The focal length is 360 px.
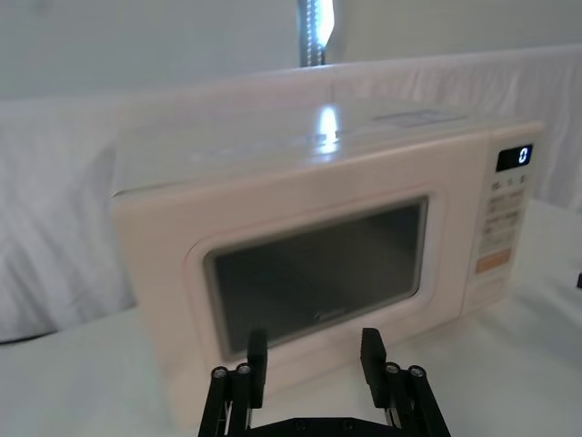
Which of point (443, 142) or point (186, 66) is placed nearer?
point (443, 142)

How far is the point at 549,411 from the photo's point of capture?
35.4cm

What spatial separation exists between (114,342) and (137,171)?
30.0cm

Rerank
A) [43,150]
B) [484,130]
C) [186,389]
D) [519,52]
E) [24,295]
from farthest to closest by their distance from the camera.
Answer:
[519,52] → [24,295] → [43,150] → [484,130] → [186,389]

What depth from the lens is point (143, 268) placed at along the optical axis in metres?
0.258

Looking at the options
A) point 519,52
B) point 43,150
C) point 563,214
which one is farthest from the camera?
point 519,52

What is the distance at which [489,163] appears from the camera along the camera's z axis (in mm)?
368

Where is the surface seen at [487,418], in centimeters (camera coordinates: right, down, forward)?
(18.8, 19.5, 34.7)

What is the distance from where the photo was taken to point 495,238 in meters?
0.420

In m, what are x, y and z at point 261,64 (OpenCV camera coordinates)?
(-0.074, -0.345, 0.807)

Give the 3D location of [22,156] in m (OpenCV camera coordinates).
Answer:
(-0.359, -0.082, 0.471)

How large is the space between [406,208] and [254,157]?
15.2cm

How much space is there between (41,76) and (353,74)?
55.9 cm

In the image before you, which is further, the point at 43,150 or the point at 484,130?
the point at 43,150

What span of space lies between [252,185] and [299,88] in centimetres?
40.2

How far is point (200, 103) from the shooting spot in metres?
0.554

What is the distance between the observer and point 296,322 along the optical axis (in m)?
0.354

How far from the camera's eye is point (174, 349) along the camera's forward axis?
0.976 feet

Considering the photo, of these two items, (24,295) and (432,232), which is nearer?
(432,232)

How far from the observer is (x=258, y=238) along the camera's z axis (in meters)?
0.292

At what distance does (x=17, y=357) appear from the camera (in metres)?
0.470

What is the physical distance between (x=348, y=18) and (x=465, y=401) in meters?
0.835

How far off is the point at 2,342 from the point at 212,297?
0.415 metres
